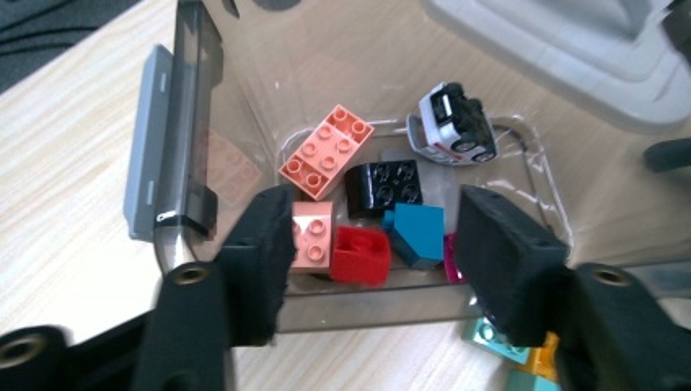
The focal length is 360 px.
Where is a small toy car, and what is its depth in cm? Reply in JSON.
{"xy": [452, 134], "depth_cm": 20.7}
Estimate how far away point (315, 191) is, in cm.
23.0
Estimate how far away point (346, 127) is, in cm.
24.5
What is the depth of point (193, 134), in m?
0.126
